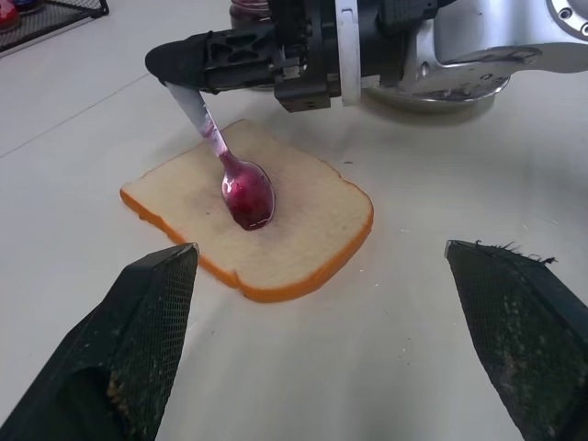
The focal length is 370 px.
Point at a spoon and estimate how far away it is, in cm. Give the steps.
Location: (248, 192)
Opposite edges: (196, 90), (264, 224)
Size in the image = √((264 - 196)² + (224 - 90)²) = 150 px
Actual size ≈ 8.4 cm
Depth = focal length · actual size / size in the image = 370 · 8.4 / 150 = 20.7 cm
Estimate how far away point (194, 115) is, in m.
0.203
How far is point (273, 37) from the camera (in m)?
0.178
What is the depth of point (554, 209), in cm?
22.6
